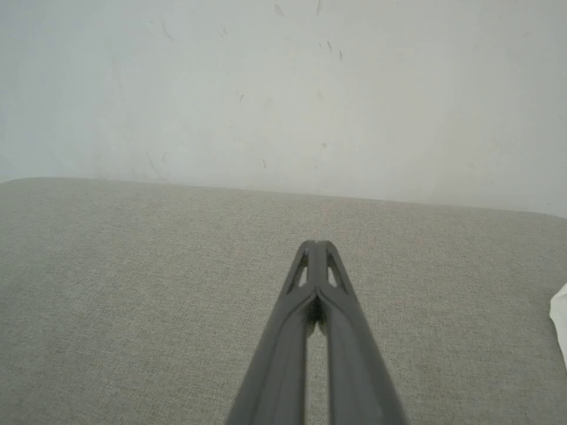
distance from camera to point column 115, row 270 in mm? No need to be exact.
328 millimetres.
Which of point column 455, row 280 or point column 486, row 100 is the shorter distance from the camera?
Point column 455, row 280.
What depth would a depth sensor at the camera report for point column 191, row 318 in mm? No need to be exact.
268 millimetres.
